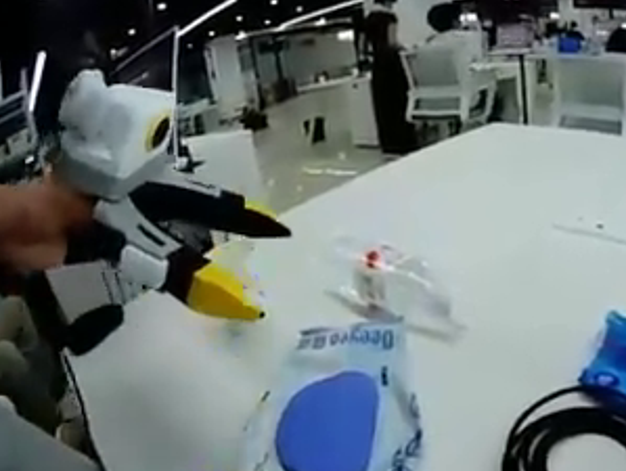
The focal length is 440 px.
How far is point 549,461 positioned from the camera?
21.6 cm

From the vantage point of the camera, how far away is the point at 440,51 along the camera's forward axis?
9.064 feet

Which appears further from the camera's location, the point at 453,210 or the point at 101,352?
the point at 453,210

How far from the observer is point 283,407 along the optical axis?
1.062 feet

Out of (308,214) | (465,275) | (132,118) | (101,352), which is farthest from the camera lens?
(308,214)

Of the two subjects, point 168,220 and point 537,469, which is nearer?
point 537,469

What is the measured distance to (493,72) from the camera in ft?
10.102

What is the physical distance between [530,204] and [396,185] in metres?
0.267

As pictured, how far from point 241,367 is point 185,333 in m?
0.124

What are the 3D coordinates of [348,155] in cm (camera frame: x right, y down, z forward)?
(32.8, -79.3, 439.2)

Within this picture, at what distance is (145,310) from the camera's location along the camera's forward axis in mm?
589

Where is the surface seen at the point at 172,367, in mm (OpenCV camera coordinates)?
(-155, 129, 440)

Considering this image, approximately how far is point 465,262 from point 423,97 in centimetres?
276.7

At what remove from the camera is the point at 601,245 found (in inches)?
17.06

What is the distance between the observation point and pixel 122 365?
1.558 feet

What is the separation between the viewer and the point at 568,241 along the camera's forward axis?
0.462 meters

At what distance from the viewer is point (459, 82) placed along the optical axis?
9.059 feet

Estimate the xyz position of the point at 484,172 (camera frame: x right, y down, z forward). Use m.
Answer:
(0.305, -0.122, 0.762)

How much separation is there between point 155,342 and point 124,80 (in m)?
0.674

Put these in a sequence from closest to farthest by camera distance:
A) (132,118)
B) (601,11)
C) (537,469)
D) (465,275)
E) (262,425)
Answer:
1. (537,469)
2. (132,118)
3. (262,425)
4. (465,275)
5. (601,11)

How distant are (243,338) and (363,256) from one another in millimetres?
150

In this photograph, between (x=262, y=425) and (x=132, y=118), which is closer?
(x=132, y=118)

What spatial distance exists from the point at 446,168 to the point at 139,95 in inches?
26.47
